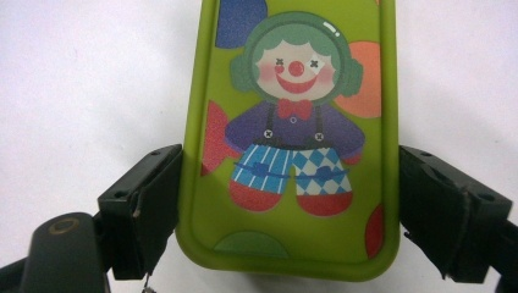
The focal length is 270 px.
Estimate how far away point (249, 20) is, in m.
0.092
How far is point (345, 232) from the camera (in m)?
0.080
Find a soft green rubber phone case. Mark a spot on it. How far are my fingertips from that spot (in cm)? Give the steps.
Where the fingertips would meet: at (279, 161), depth ≈ 11.2 cm
Soft green rubber phone case: at (288, 192), depth ≈ 8.2 cm
Forward = object depth − fingertip depth = 8.2 − 11.2 = -3.0 cm
Right of the fingertips ≈ 0.1 cm
Down from the fingertips ≈ 0.8 cm
Distance = √(forward² + right² + down²) = √((-3.0)² + 0.1² + 0.8²) = 3.1 cm
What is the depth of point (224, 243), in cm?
8.3
